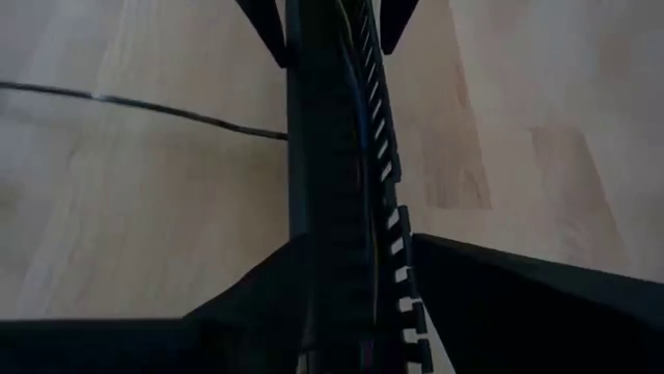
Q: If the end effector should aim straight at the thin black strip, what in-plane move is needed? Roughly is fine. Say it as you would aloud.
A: Left: twenty centimetres, up: four centimetres.
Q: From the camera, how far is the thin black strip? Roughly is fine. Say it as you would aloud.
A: Twenty-one centimetres.
